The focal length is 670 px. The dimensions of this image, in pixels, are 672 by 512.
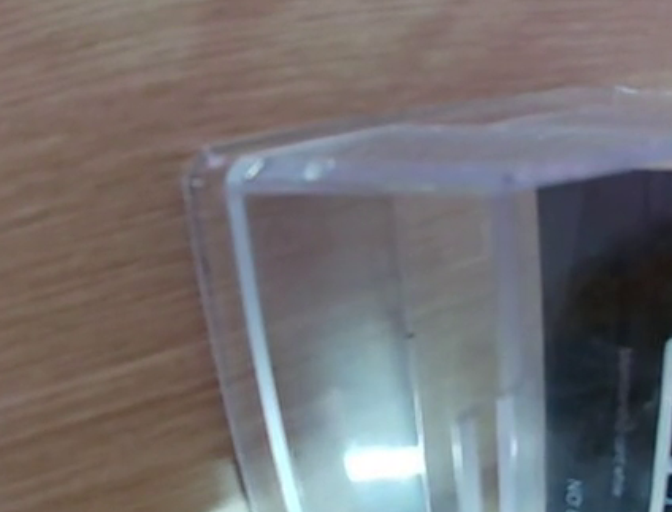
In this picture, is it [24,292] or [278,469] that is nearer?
[24,292]

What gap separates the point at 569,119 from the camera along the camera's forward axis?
11.6 cm

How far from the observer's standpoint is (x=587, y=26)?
0.410 feet

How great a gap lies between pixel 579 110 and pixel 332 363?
6.6 centimetres

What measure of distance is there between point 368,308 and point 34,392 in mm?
55

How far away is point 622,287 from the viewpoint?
0.313 ft

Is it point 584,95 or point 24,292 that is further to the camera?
point 584,95

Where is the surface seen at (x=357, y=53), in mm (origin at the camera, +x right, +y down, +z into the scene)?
(3, -32, 102)

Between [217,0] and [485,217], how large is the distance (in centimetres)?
5.8

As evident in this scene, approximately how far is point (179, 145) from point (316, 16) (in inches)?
1.12

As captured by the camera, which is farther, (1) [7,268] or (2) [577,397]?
(2) [577,397]

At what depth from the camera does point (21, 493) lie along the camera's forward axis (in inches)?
3.44

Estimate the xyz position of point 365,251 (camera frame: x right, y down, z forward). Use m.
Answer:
(0.005, -0.001, 0.109)

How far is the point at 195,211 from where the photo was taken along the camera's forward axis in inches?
3.70

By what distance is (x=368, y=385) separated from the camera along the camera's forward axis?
0.374 ft

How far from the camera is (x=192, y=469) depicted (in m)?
0.101

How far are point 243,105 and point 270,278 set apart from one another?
2.6 cm

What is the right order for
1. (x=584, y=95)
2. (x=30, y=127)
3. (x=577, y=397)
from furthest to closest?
1. (x=584, y=95)
2. (x=577, y=397)
3. (x=30, y=127)

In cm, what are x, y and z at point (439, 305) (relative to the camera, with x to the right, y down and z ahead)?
(1.8, 0.9, 11.8)

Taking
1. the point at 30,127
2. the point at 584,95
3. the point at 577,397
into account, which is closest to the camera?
the point at 30,127

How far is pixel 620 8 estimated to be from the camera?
0.423 ft

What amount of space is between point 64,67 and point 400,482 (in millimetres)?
92

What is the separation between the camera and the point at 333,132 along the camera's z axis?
0.336 feet
